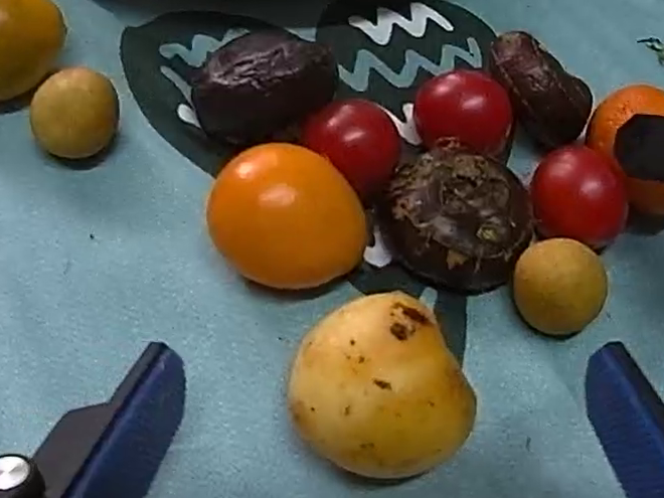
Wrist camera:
**If this photo were printed on thin paper and viewed from the back against a light, which side would the yellow fruit @ <6, 33> be on, right or left?
[A] right
[B] left**
[A] right

**If the yellow fruit @ <6, 33> slid into the orange tomato @ <285, 214>, which way would the orange tomato @ <285, 214> get knocked from the camera's view, left or right?
[A] right
[B] left**
[A] right

**Measuring in pixels up from the bottom edge of the photo, is the orange tomato @ <285, 214> at a greater height than the yellow fruit @ <6, 33>?
[A] no
[B] yes**
[A] no

